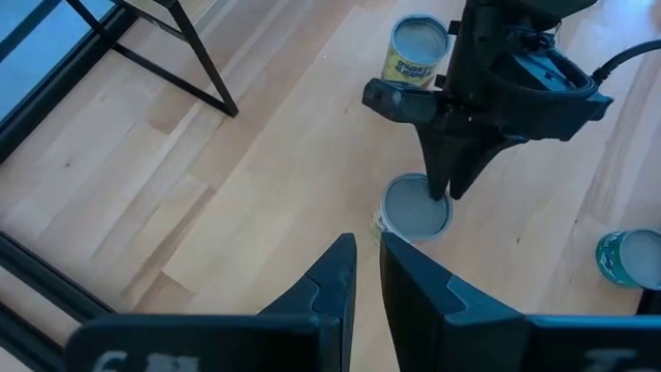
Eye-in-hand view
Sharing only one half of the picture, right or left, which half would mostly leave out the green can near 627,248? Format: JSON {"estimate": "left"}
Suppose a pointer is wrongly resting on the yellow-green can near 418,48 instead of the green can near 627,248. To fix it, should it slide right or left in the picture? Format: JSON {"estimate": "right"}
